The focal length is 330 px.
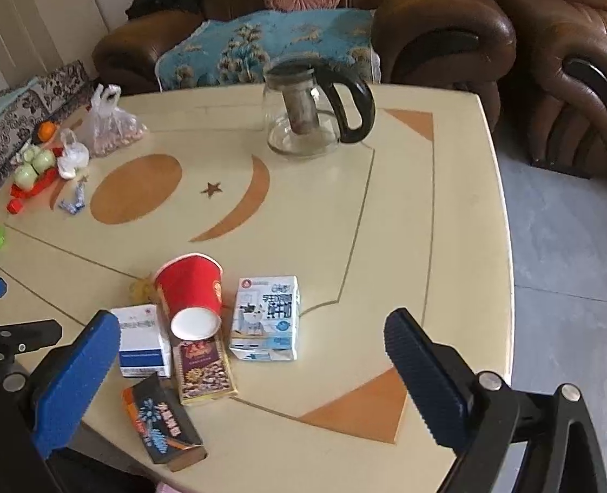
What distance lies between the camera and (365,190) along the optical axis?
477mm

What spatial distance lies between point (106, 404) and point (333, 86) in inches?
21.10

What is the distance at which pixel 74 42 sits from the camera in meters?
1.779

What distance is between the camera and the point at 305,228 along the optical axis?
1.471 ft

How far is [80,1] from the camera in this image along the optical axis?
1.651m

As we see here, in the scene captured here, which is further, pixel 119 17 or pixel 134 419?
pixel 119 17

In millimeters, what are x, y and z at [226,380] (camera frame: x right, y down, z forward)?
(-73, 137, 312)

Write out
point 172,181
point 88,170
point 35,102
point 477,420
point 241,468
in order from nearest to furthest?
1. point 477,420
2. point 241,468
3. point 172,181
4. point 88,170
5. point 35,102

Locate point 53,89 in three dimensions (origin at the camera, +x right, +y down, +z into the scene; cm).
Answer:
(-146.0, -92.8, 139.1)

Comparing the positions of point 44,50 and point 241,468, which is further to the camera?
point 44,50

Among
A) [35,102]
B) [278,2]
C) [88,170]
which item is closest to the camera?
[88,170]

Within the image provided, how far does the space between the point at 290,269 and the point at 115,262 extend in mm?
275

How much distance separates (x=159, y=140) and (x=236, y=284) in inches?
17.29

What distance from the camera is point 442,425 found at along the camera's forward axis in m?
0.077

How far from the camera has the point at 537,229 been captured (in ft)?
2.983

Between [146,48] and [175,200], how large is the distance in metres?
1.161

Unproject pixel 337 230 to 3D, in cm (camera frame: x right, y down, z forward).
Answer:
(4.6, -2.1, 44.0)

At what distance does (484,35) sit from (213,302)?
1.030 metres

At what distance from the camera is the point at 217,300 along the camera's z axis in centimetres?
33.5

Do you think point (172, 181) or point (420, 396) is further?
point (172, 181)

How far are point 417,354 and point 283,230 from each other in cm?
36.7

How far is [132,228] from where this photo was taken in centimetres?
49.6

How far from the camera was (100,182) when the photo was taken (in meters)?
0.597
